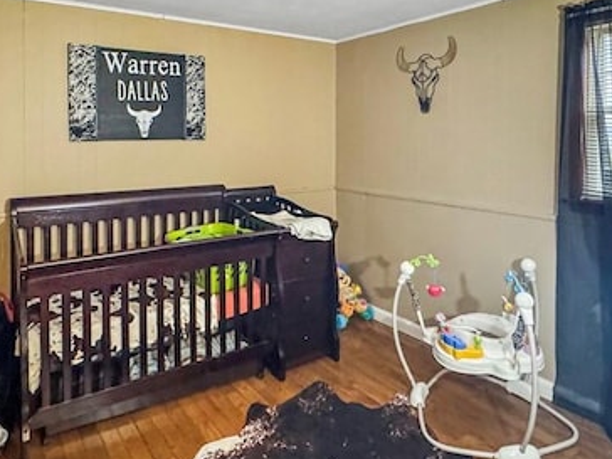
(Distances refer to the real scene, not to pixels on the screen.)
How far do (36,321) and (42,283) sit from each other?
0.33 meters

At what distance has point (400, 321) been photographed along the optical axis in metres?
3.74

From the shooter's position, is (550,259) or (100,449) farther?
(550,259)

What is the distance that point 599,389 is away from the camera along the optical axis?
2.55 meters

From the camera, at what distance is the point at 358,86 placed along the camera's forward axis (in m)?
3.91

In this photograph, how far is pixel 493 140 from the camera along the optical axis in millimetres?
2959

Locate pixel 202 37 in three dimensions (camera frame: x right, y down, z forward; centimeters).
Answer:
(-72, -133, 337)

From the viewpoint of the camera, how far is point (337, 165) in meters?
4.23

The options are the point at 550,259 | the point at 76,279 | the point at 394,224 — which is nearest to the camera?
the point at 76,279

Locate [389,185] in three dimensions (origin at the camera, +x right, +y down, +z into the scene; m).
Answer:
(0.62, -0.33, 3.73)

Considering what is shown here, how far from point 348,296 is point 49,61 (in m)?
2.53

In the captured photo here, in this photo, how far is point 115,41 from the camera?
3.01m

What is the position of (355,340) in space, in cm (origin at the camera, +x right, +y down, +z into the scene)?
(35, 80, 356)

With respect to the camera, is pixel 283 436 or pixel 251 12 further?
pixel 251 12

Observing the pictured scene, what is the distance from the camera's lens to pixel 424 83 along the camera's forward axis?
3.35m

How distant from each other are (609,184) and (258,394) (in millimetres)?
2095

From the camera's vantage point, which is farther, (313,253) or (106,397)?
(313,253)

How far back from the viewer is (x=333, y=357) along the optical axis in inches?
128

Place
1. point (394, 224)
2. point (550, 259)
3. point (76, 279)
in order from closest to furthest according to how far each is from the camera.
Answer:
point (76, 279)
point (550, 259)
point (394, 224)

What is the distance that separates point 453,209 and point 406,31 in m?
1.30

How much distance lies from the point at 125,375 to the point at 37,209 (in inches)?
43.2

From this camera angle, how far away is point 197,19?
10.8ft

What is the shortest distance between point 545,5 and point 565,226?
1162mm
